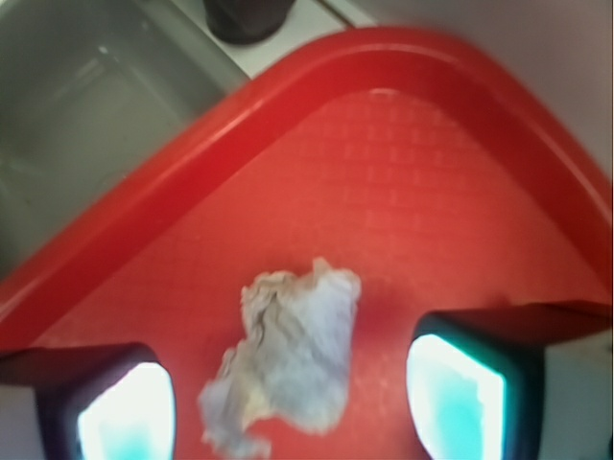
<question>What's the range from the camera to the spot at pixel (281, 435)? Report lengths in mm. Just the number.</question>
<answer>96</answer>
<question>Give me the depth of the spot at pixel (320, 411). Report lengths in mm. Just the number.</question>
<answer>78</answer>
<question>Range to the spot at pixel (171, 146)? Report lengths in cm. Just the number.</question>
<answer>10.0</answer>
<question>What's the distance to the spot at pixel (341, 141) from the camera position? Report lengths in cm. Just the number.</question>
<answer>11.3</answer>
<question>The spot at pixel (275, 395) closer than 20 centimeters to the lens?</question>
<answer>Yes.</answer>
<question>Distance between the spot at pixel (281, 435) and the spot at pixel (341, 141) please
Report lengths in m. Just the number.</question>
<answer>0.100</answer>
